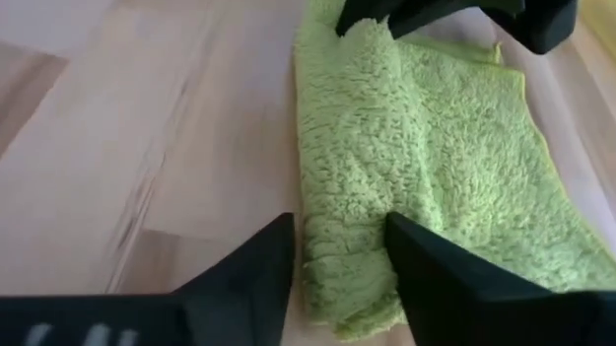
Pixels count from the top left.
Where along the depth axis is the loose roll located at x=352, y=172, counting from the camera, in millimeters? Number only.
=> 114
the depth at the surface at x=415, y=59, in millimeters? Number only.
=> 165
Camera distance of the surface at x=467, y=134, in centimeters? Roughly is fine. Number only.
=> 15
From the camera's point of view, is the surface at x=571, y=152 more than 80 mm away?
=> yes
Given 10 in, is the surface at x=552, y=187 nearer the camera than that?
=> yes
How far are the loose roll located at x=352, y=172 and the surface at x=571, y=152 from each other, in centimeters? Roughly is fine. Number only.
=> 14
